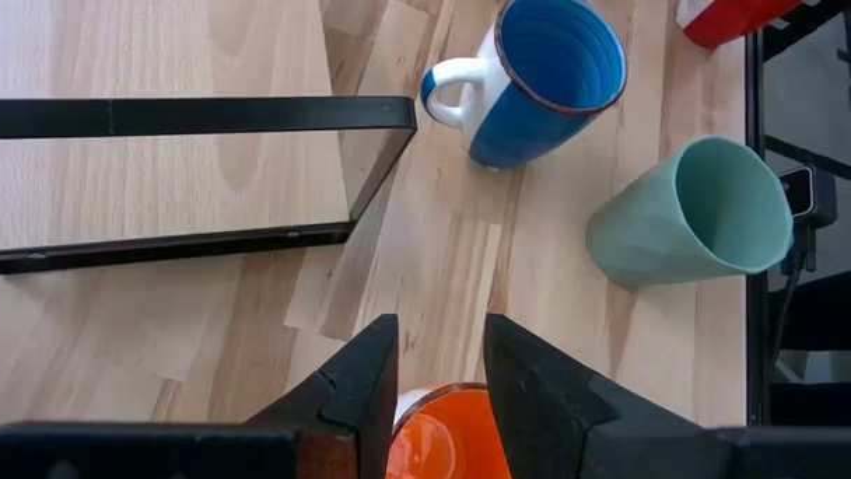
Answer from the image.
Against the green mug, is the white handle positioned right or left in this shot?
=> left
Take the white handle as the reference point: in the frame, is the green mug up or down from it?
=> down
